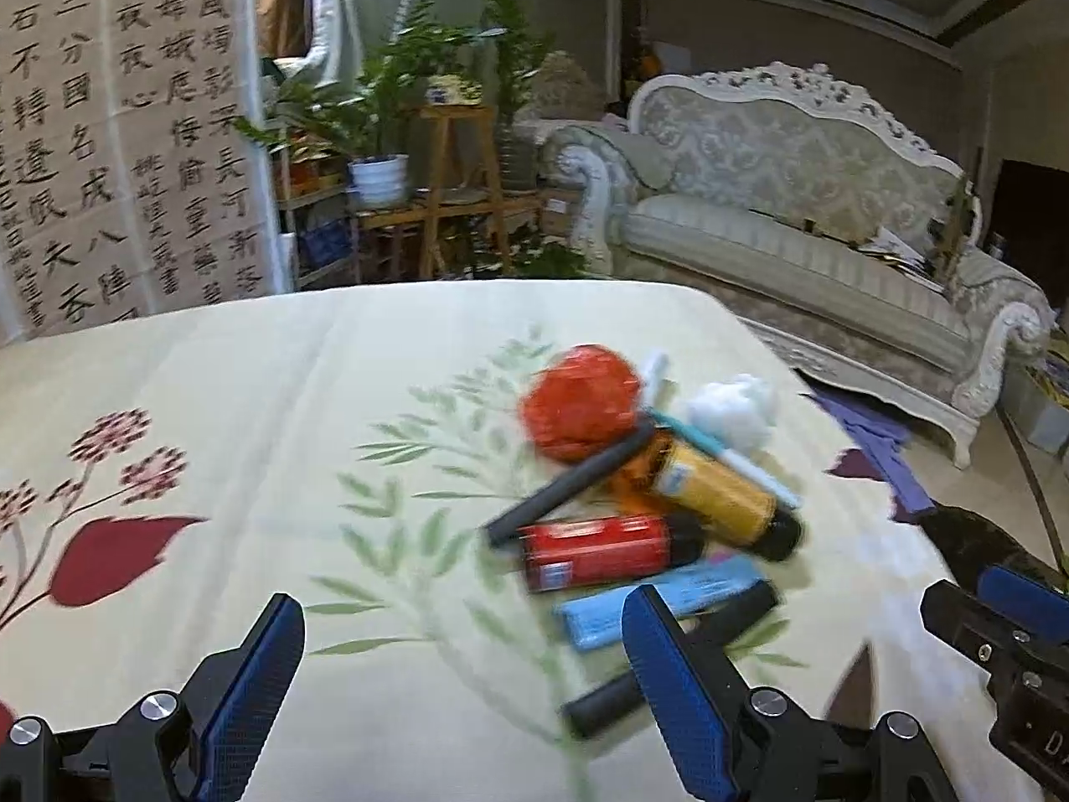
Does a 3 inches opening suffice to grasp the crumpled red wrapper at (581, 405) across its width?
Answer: yes
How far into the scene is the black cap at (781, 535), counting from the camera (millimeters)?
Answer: It's 177 millimeters away.
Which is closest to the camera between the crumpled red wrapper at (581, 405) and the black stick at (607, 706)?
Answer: That's the black stick.
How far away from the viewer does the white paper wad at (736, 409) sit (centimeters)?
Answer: Estimated at 21.2 centimeters.
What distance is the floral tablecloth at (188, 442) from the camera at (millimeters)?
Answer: Somewhere near 252 millimeters.
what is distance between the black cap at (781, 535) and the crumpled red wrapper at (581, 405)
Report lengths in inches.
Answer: That's roughly 4.0 inches.
